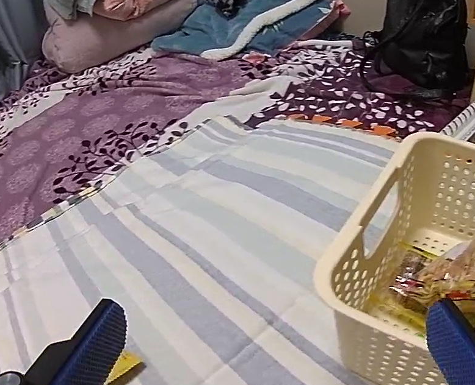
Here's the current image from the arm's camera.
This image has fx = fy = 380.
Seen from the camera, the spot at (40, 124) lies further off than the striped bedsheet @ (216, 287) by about 60cm.
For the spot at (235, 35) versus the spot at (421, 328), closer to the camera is the spot at (421, 328).
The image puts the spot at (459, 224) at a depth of 31cm.
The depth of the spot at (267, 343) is 28cm.
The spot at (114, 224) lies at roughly 47cm from the camera.
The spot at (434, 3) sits 69cm from the camera.
